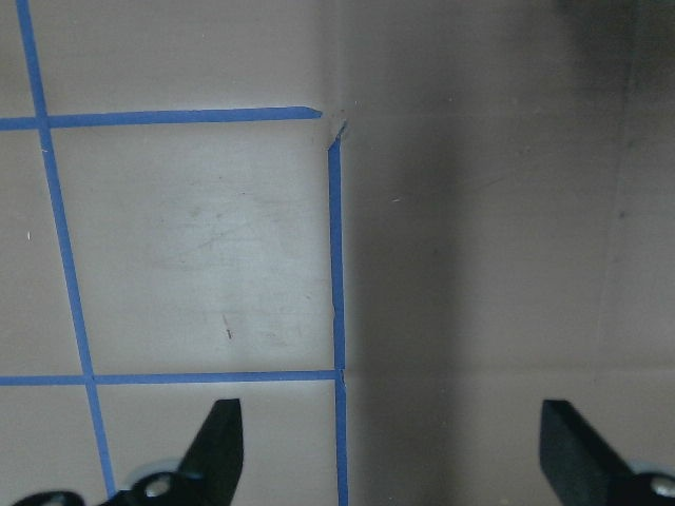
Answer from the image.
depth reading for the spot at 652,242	0.425 m
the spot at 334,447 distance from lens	0.488 m
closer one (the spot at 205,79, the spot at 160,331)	The spot at 205,79
